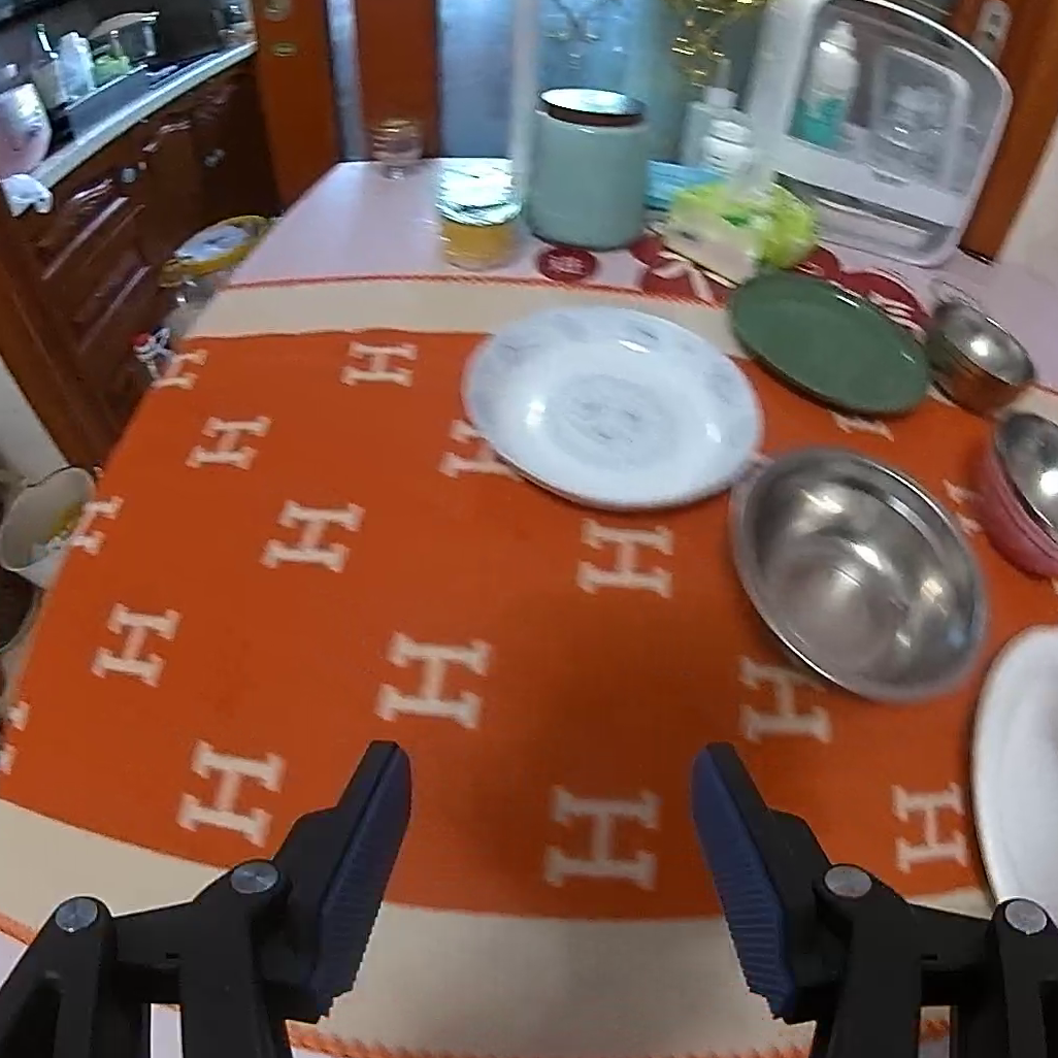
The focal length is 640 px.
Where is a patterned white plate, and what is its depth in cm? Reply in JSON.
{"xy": [614, 404], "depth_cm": 39.1}
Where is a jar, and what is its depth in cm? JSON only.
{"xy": [481, 228], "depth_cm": 44.7}
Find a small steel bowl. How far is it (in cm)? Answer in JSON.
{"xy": [974, 345], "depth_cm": 42.8}
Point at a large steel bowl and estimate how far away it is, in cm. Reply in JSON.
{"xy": [857, 574], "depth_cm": 33.9}
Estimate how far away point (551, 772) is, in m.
0.279
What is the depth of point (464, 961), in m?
0.233
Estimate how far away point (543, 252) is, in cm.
50.3
